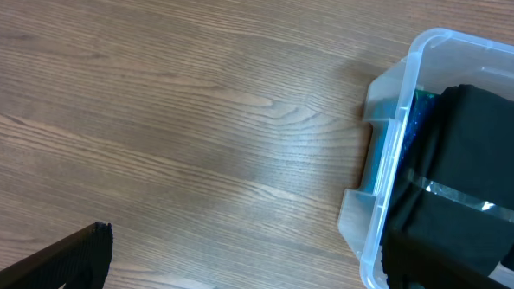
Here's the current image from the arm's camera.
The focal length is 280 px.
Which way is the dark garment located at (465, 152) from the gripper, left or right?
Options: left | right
right
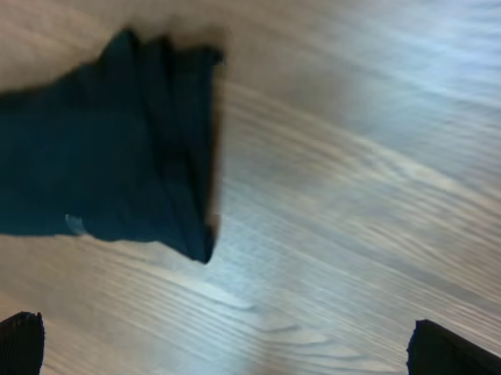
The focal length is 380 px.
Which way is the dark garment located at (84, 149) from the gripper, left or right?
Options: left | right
left
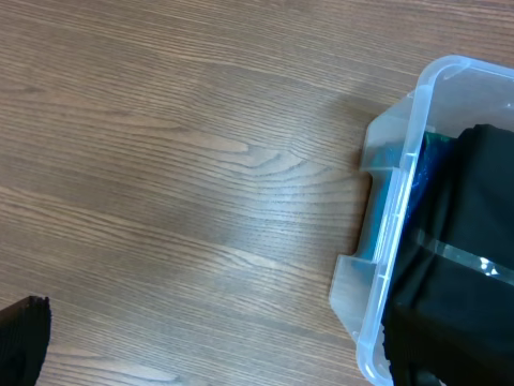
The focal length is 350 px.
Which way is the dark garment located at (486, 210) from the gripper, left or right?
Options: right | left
right
